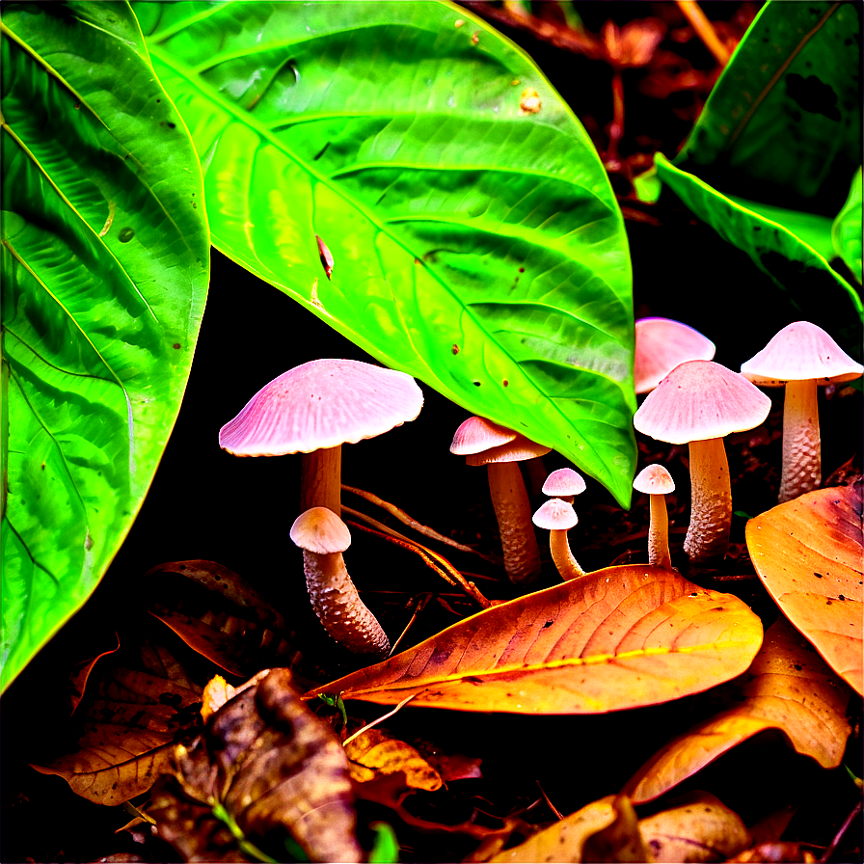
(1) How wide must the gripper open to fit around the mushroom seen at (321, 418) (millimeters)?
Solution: ~30mm.
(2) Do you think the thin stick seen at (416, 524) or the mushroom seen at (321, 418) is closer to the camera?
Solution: The mushroom.
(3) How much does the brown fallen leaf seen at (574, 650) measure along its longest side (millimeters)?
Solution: ~65mm.
